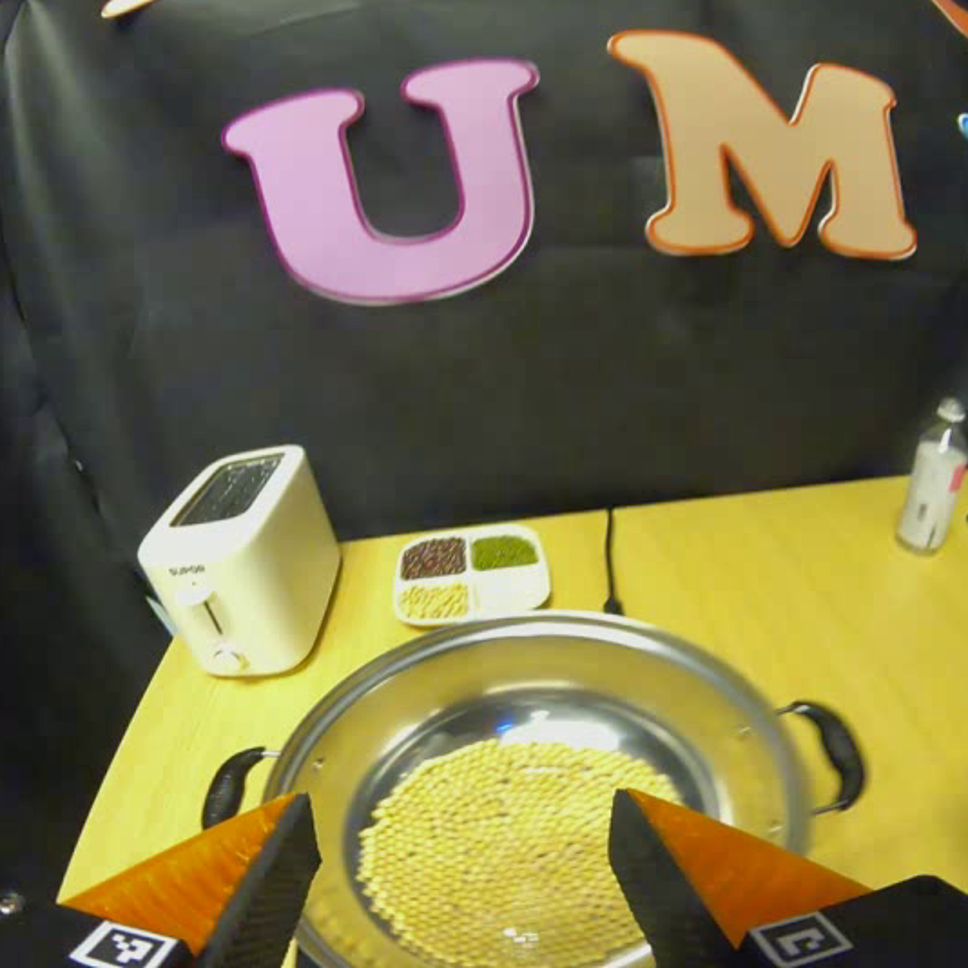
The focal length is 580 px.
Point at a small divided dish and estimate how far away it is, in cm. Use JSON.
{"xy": [474, 571], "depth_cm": 56.8}
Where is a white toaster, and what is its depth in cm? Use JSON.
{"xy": [240, 550], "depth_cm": 42.4}
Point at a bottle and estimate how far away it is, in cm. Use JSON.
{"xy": [939, 459], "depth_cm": 41.7}
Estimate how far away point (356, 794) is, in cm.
32.0
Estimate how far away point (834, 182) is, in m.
0.358
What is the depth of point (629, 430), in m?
0.598
